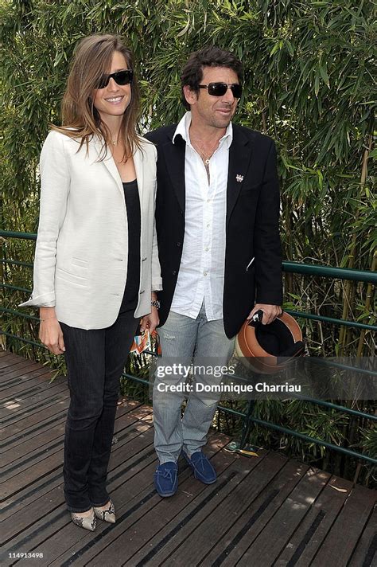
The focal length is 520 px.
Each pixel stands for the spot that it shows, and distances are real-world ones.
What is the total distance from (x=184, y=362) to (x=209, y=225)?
0.60 m

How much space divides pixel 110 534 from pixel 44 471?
1.78 feet

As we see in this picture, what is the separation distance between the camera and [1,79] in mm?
3438

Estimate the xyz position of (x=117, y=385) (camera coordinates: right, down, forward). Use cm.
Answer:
(-26, 38, 194)

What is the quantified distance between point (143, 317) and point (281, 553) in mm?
1024

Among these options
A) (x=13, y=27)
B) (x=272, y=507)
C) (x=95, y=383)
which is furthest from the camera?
(x=13, y=27)

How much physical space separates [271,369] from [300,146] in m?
1.09

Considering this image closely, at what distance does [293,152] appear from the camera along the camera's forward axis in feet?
8.25

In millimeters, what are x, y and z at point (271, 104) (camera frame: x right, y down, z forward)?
(389, -835, 2447)

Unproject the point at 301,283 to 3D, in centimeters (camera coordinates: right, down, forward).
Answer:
(60, 0, 276)

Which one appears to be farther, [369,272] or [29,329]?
[29,329]

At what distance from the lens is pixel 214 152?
1985mm

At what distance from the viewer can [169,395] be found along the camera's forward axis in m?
2.22

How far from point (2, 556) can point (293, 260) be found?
6.10 feet

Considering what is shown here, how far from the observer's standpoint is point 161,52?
107 inches

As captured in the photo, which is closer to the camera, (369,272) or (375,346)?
(369,272)

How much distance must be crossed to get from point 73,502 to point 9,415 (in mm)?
1098

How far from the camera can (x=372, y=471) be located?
2660 millimetres

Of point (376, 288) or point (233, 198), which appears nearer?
point (233, 198)

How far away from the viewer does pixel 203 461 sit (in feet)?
7.79

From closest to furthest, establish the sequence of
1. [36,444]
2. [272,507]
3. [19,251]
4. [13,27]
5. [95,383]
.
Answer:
[95,383], [272,507], [36,444], [13,27], [19,251]

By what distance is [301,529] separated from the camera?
2.07 m

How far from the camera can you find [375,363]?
2609 millimetres
